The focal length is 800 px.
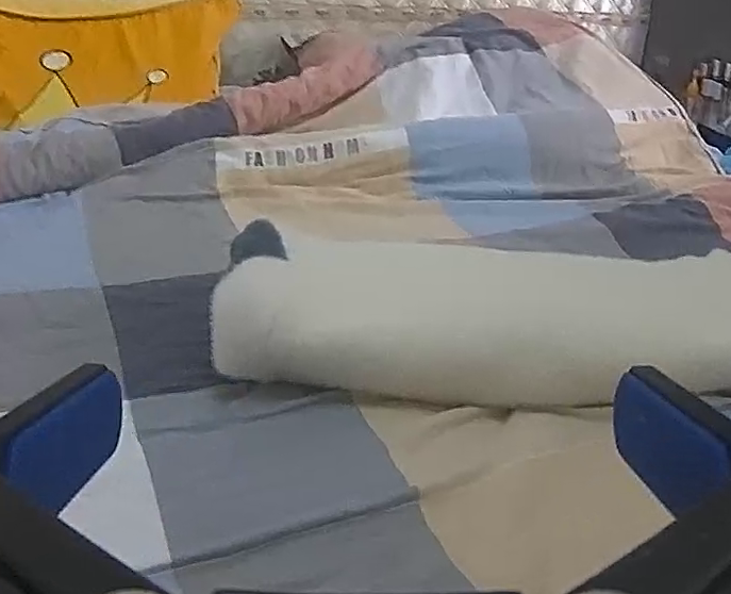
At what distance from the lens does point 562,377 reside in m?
0.60

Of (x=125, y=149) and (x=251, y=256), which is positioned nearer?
(x=251, y=256)

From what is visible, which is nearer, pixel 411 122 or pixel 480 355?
pixel 480 355

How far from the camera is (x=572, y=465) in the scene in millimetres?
558

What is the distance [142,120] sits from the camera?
99.9cm

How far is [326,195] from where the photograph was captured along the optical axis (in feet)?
3.18

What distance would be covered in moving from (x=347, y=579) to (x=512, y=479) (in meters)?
0.14

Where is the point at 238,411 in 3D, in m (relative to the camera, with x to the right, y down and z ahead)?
(-0.095, 0.088, 0.598)

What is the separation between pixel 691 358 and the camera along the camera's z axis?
60.3 cm

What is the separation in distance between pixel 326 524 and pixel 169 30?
3.077 feet

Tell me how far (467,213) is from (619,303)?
0.36m

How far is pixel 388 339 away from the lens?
60.3 centimetres

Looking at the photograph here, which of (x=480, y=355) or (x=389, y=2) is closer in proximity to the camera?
(x=480, y=355)

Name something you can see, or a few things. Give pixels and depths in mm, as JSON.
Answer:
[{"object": "yellow crown pillow", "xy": [32, 65], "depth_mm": 1107}, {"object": "patchwork quilt", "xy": [266, 480], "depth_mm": 534}, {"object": "cream fleece garment", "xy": [505, 326], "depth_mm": 607}]

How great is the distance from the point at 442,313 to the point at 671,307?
19.4cm

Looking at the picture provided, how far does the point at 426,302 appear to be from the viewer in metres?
0.62

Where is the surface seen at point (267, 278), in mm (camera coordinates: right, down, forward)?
(-77, -14, 625)

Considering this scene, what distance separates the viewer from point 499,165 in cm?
102.9
